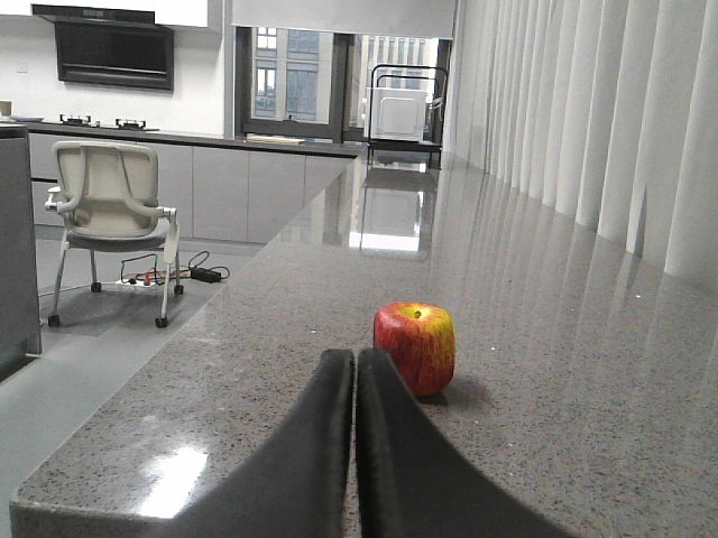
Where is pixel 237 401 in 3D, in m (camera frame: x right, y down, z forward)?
(-0.088, 0.111, 0.409)

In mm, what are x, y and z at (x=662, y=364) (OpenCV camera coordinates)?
(290, 109, 531)

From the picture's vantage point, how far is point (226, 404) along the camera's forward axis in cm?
40.4

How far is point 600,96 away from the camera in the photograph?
1.243 meters

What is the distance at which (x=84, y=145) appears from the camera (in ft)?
7.980

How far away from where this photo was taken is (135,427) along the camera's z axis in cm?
36.8

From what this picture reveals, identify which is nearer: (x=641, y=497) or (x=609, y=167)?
(x=641, y=497)

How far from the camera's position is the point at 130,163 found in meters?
2.486

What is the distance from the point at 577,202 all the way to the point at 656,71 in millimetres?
480

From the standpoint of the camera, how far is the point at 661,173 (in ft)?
3.207

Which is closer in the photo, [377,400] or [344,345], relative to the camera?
[377,400]

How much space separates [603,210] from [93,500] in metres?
1.161

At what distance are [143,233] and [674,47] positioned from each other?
7.579 feet

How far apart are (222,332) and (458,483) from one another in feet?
1.596

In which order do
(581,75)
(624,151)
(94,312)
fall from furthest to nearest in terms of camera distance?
(94,312) > (581,75) > (624,151)

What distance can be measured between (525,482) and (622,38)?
112.9cm

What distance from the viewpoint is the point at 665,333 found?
2.035ft

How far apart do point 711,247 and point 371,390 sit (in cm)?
90.2

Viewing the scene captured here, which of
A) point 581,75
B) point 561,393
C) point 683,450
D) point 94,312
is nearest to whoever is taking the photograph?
point 683,450

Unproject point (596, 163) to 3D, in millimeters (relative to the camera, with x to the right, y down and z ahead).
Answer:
(548, -202, 1277)

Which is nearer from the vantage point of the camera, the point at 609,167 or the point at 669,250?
the point at 669,250

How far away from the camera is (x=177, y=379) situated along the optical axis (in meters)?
0.437

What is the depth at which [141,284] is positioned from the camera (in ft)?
10.720
